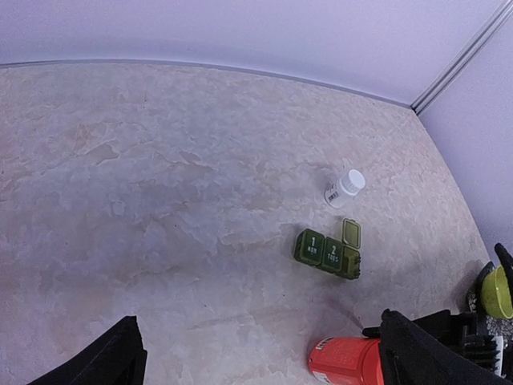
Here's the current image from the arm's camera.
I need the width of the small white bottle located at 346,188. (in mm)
30 mm
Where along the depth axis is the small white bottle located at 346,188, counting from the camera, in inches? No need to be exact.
14 in
